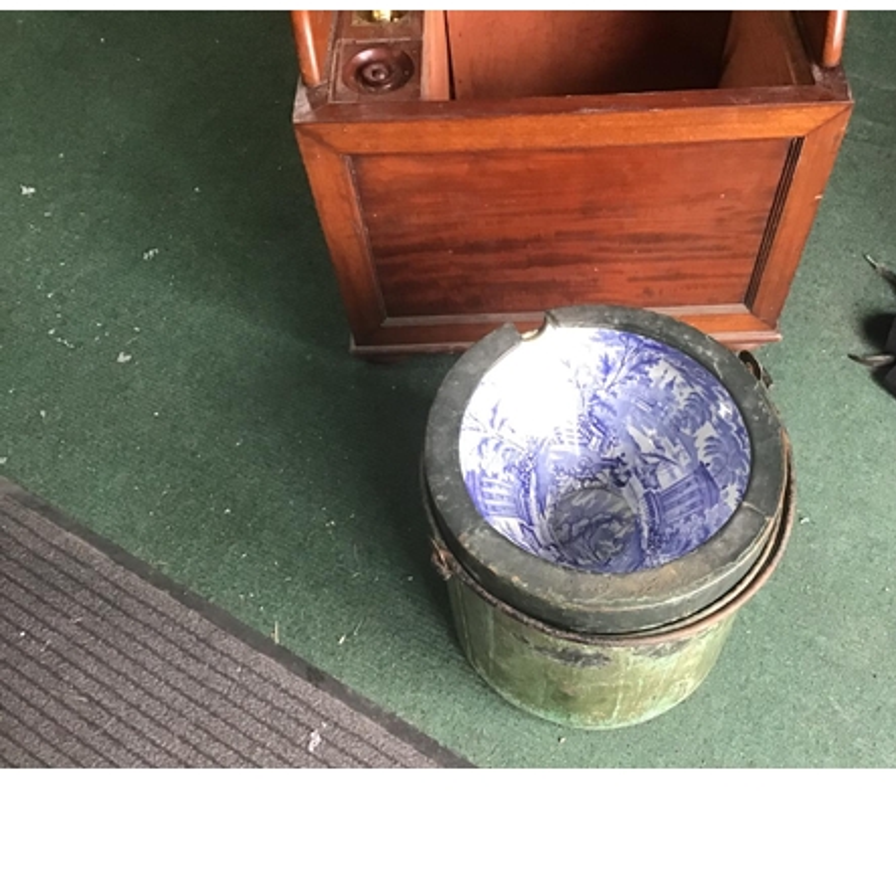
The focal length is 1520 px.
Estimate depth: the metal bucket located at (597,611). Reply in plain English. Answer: It's roughly 1.07 metres from the lens.
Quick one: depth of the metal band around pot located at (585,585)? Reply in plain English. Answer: Estimated at 1.07 metres.
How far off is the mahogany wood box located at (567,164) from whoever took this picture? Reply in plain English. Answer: Maybe 1.32 metres.
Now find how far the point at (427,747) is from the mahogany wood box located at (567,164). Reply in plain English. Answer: Just about 0.52 metres.
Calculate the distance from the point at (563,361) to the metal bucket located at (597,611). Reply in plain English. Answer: Just about 0.25 metres.
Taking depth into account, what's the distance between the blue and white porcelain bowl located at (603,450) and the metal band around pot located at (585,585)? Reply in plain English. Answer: 0.26 metres or so.
